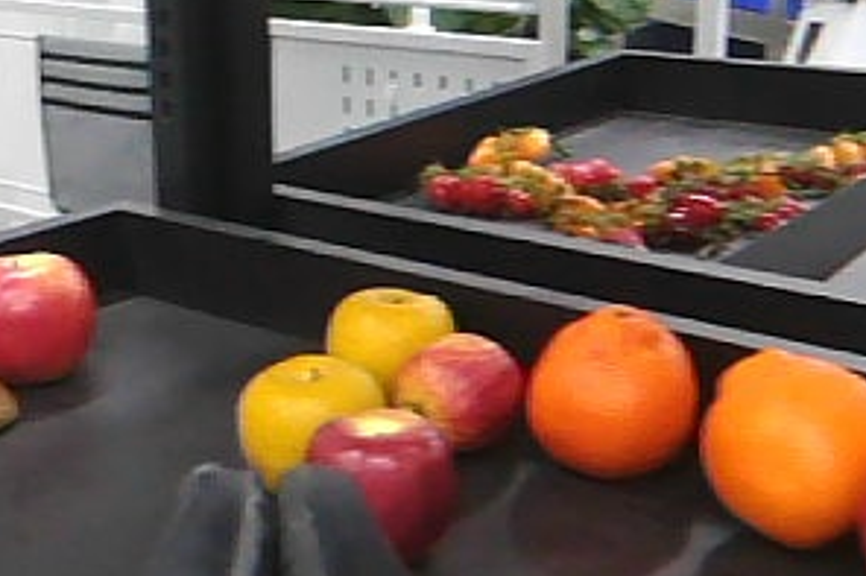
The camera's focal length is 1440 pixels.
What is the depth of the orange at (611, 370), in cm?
77.9
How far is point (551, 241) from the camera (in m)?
1.020
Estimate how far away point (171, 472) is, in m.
0.836
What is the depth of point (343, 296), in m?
1.009
